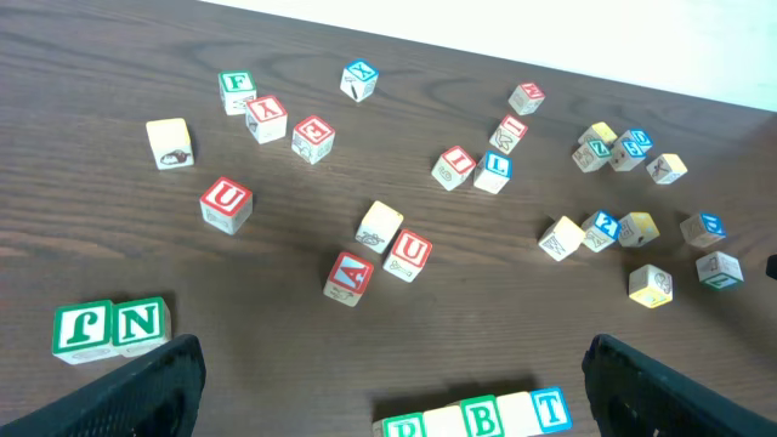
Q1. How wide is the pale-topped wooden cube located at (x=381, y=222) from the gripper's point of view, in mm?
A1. 30 mm.

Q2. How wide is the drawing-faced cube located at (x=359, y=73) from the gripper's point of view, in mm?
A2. 41 mm.

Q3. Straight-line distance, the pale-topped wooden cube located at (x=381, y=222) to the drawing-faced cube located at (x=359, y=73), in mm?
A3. 197 mm.

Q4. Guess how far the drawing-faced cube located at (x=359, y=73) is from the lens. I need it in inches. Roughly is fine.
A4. 18 in.

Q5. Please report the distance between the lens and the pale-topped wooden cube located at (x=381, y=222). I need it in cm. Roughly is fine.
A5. 35 cm.

